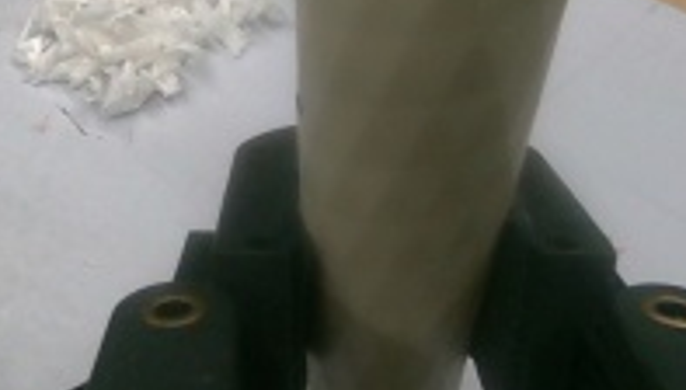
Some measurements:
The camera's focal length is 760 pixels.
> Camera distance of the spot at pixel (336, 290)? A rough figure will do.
9cm
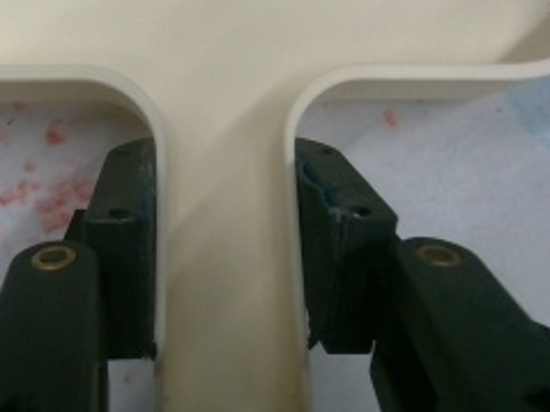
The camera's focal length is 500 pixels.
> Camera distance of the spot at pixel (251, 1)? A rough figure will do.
11cm
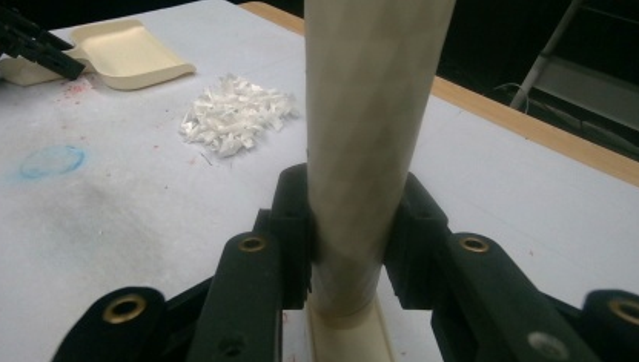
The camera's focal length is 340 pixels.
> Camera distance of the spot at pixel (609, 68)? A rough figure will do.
128cm
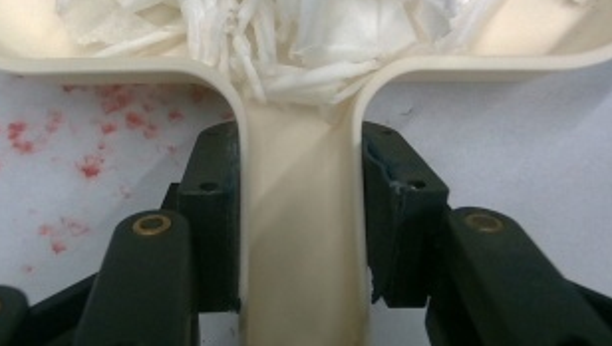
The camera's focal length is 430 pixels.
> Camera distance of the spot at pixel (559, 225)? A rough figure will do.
12cm
